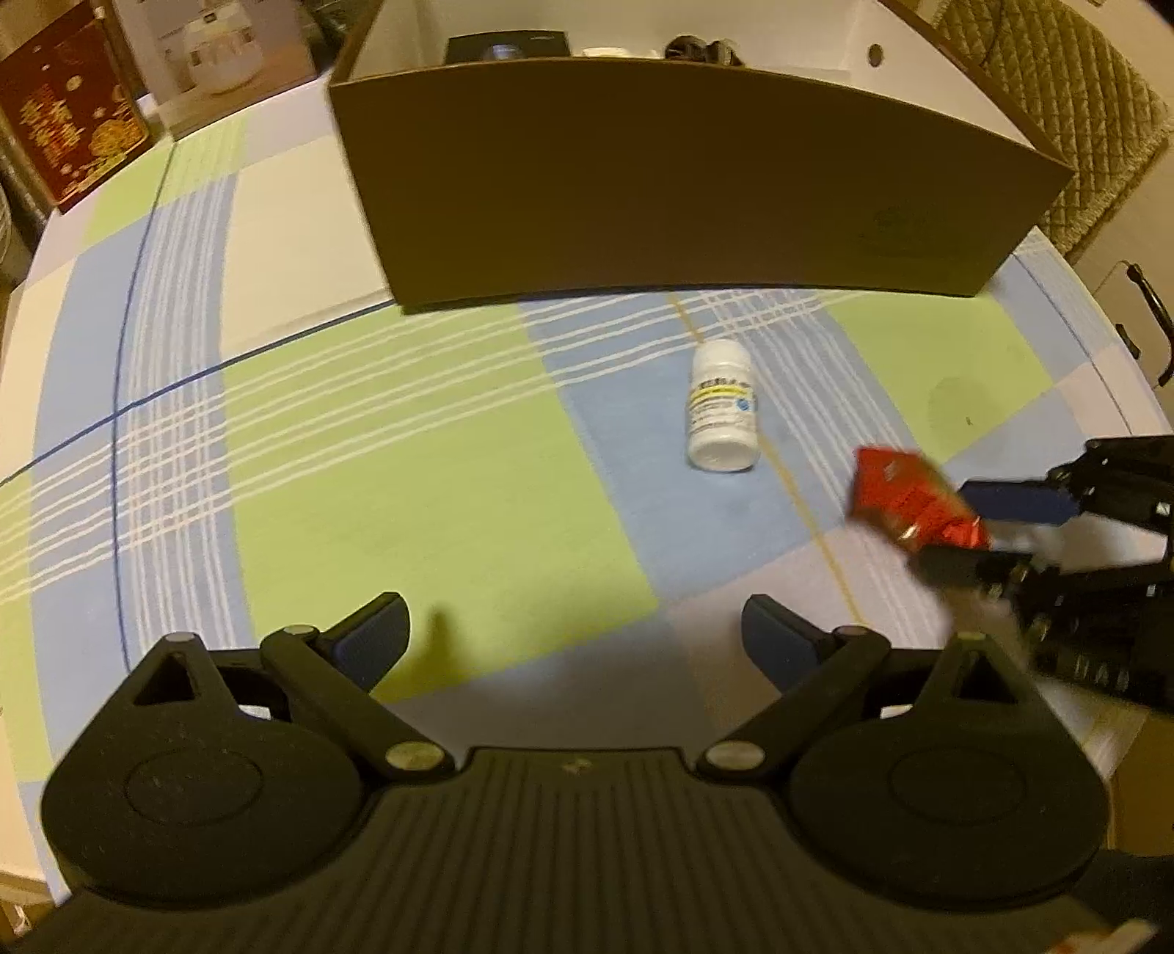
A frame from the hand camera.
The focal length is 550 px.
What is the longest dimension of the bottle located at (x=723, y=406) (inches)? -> 2.1
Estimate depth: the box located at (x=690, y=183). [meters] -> 0.187
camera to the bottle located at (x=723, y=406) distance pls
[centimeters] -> 19.5
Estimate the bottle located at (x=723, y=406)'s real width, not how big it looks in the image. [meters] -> 0.027
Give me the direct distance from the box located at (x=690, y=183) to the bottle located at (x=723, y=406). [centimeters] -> 8.8
